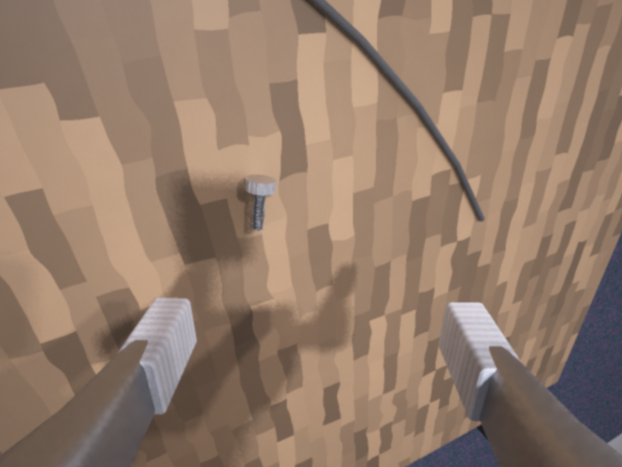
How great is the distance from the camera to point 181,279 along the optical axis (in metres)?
0.18

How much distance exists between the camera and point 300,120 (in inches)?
6.84

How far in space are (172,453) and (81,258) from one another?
0.15 meters

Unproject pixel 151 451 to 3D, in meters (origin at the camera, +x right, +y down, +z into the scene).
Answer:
(-0.099, 0.136, 0.227)

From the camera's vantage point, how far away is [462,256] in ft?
0.89

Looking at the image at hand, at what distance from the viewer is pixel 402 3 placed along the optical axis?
6.70 inches

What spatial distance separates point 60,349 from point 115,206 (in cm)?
7.7

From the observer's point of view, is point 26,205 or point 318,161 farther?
point 318,161

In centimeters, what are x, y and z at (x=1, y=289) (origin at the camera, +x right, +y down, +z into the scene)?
(-12.7, 2.3, 15.1)

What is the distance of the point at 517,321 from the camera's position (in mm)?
353

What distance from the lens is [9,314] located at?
0.16 m

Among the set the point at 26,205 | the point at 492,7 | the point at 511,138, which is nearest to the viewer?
the point at 26,205

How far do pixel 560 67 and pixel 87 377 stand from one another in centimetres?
32.2

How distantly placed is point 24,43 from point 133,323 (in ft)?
0.40

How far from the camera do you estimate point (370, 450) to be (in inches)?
13.54

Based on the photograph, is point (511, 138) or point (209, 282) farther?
point (511, 138)

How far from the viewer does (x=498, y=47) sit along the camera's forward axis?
8.00 inches
